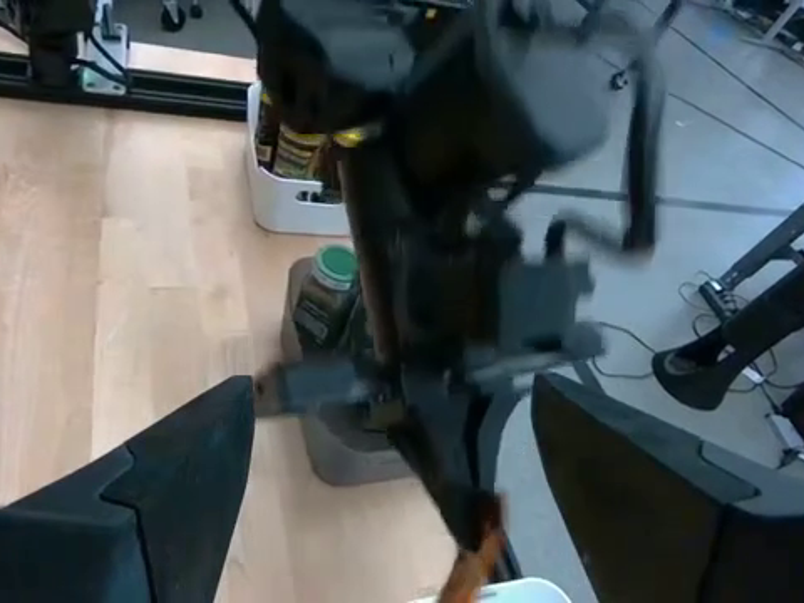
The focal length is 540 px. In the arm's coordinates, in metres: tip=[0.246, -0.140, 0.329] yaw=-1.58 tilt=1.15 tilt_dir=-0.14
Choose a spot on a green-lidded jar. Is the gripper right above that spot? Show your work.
Green-lidded jar: pixel (332, 278)
Spot straight below the gripper: below the picture
Gap right in the picture ≈ 0.046 m
Gap up in the picture ≈ 0.270 m
Picture right, in the arm's axes = (cos(yaw), sin(yaw)) = (cos(-1.58), sin(-1.58)) = (-0.009, -1.000)
Picture up, in the arm's axes = (-sin(yaw), cos(yaw)) = (1.000, -0.009)
Move = gap right × picture right + gap up × picture up = 0.046 × (-0.009, -1.000) + 0.270 × (1.000, -0.009) = (0.270, -0.048) m
New position = tip + move = (0.246, -0.140) + (0.270, -0.048) = (0.516, -0.188) m
Distance to move = √(0.270² + (-0.048)²) = 0.274 m
Lined up (within 0.02 m)? 0.274 ≥ 0.02, so no
